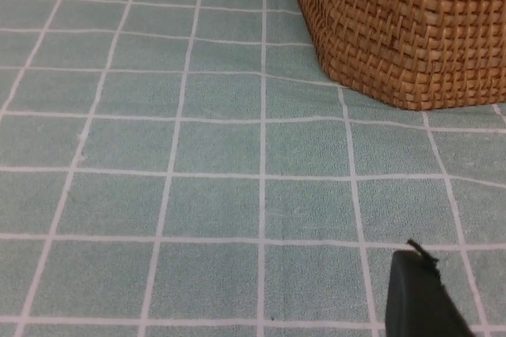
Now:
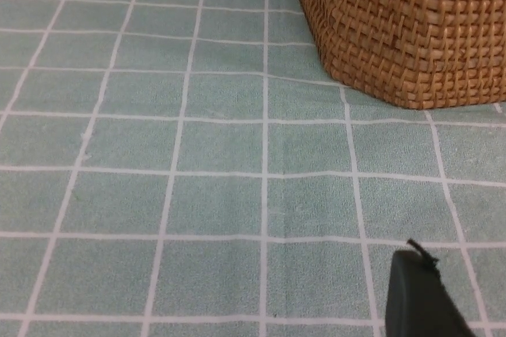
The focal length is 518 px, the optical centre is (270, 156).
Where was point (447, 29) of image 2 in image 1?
[446, 30]
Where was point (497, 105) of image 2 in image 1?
[495, 106]
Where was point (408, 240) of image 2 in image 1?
[408, 240]
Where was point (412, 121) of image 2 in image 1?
[409, 126]
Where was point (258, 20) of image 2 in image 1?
[256, 20]
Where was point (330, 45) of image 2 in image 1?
[328, 46]
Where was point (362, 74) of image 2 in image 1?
[360, 75]
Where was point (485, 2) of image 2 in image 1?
[484, 2]
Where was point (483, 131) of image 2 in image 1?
[481, 133]
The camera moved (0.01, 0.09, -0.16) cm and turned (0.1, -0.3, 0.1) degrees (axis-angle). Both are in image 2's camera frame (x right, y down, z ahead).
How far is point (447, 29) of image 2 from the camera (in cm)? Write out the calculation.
Match in image 1: (446, 30)
Lens distortion: small
Without the rotation = (446, 30) rotated by (-0.1, 0.3, -0.1) degrees = (449, 30)
Shift in x = 449 - 447 = 2 px, too small to triangulate
Depth by eye ≈ 27.8 cm
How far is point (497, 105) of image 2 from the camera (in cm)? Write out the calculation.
Match in image 1: (495, 106)
Lens distortion: small
Without the rotation = (495, 106) rotated by (-0.1, 0.3, -0.1) degrees = (498, 106)
Shift in x = 498 - 497 = 1 px, too small to triangulate
Depth by eye ≈ 32.1 cm
